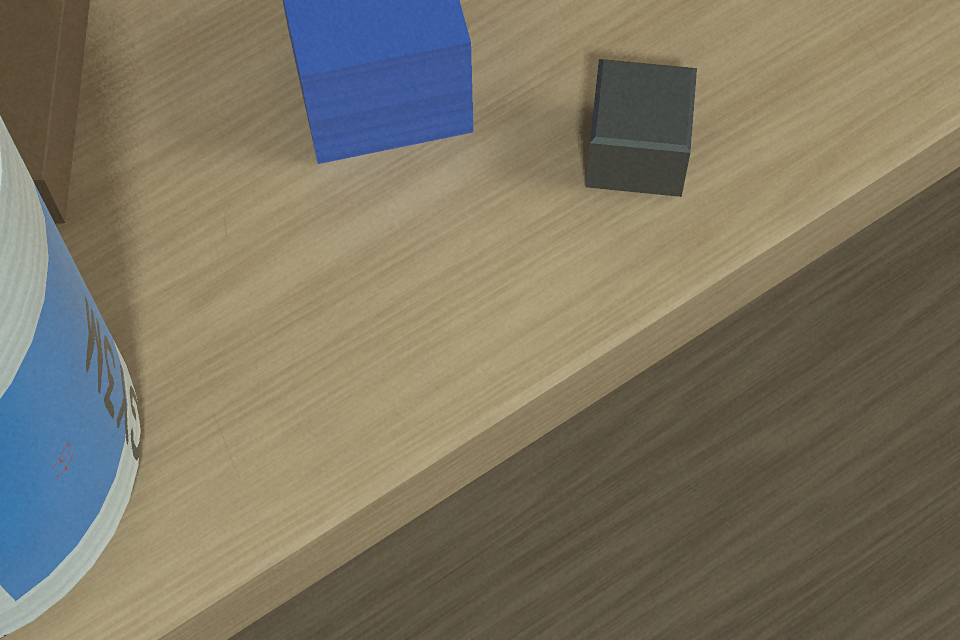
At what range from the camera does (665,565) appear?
127.1 cm

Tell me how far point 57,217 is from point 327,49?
7.2cm

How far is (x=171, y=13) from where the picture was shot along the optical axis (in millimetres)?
396

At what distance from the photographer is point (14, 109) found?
0.362 meters

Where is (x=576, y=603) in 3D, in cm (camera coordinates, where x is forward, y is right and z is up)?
(125.9, 7.2, -21.0)

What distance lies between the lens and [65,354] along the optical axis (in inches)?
11.29

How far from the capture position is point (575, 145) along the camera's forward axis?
380 millimetres

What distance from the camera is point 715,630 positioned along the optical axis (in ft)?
4.100

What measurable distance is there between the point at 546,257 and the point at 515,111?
0.038 metres

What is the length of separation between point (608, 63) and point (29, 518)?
0.154 meters

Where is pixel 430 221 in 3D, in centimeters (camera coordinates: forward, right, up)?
(37.3, -1.1, 2.2)

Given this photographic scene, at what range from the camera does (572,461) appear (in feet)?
4.285

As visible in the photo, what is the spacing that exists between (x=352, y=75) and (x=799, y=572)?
98.4 centimetres

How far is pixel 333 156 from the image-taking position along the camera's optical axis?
1.238 ft

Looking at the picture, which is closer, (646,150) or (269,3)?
(646,150)

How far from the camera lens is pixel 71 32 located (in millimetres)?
380

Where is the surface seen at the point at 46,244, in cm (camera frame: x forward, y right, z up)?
(27.6, -7.0, 1.2)

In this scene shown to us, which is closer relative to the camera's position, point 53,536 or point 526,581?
point 53,536

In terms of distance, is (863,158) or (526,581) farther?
(526,581)

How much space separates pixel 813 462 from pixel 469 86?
3.239 ft

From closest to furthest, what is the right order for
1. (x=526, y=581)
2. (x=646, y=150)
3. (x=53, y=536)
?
1. (x=53, y=536)
2. (x=646, y=150)
3. (x=526, y=581)

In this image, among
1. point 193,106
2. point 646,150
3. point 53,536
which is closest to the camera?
point 53,536

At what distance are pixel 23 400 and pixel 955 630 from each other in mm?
1084
